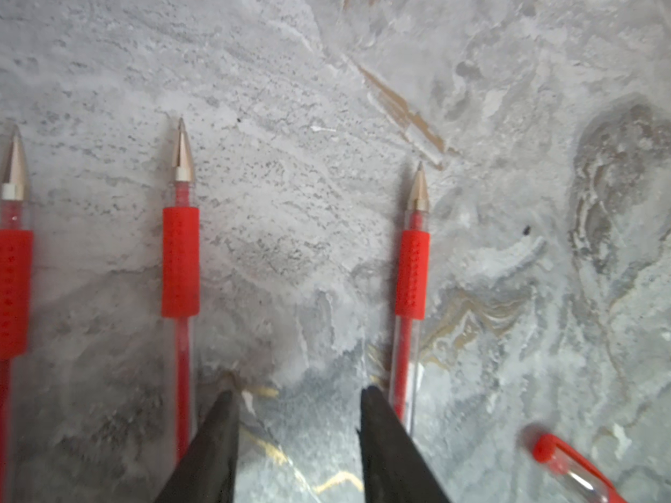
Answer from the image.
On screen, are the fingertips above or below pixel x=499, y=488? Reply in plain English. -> The fingertips appear above pixel x=499, y=488 in the shot.
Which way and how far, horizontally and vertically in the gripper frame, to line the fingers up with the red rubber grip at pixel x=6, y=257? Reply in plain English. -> To center the red rubber grip at pixel x=6, y=257 on the tool axis, the gripper moves 7.2cm to the left and 3.6cm up.
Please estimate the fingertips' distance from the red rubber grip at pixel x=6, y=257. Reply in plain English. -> The red rubber grip at pixel x=6, y=257 sits 8.1cm from the gripper's fingertips.
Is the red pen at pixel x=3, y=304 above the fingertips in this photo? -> Yep.
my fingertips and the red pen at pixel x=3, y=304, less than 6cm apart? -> Nope
